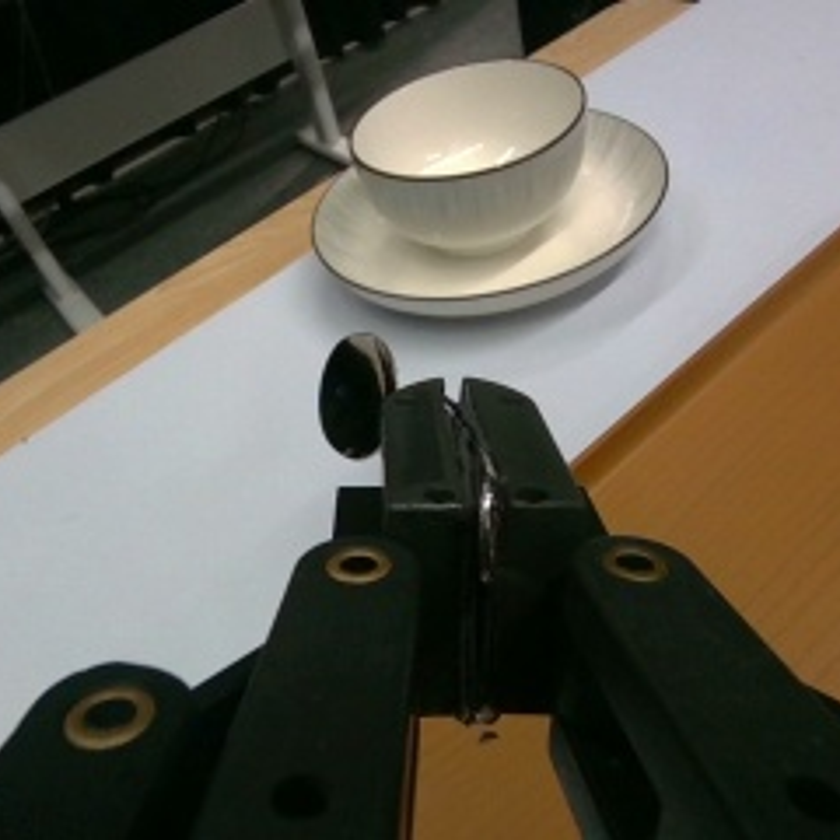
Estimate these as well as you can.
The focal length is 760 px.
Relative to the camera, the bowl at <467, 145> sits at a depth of 0.410 m.
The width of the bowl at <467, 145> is 0.110 m.
